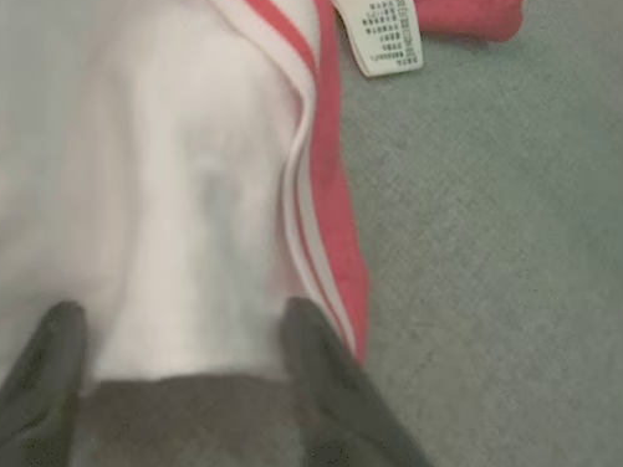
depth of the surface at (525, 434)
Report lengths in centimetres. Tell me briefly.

The camera is separated from the surface at (525, 434) by 16.5cm.

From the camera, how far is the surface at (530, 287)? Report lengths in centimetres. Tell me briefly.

Looking through the camera, the surface at (530, 287) is about 19.1cm away.

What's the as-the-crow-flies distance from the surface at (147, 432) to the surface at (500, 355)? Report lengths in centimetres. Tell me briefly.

The Euclidean distance from the surface at (147, 432) to the surface at (500, 355) measures 9.9cm.

